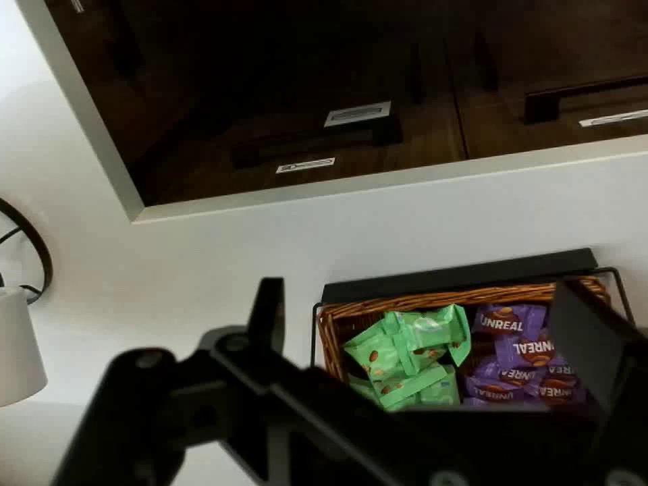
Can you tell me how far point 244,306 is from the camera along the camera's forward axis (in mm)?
623

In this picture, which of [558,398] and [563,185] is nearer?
[563,185]

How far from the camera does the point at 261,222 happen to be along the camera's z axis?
21.62 inches

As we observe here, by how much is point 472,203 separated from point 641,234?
16.8cm

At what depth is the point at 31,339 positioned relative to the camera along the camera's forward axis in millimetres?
529

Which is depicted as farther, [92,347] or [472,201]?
[92,347]

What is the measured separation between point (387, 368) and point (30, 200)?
1.501 feet

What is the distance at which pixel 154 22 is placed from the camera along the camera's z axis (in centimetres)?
64.7

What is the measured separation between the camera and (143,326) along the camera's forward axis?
673mm

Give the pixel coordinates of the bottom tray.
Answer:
(461, 275)

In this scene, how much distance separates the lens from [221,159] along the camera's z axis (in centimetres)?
65.9

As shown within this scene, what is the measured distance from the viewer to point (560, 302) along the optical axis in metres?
0.154

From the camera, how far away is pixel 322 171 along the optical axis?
0.571 m

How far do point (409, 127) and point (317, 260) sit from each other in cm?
20.2

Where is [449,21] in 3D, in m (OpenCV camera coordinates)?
(0.180, -0.318, 0.714)

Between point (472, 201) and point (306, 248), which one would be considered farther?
point (306, 248)

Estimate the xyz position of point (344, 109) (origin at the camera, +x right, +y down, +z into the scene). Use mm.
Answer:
(28, -186, 689)

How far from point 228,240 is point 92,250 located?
0.586 feet
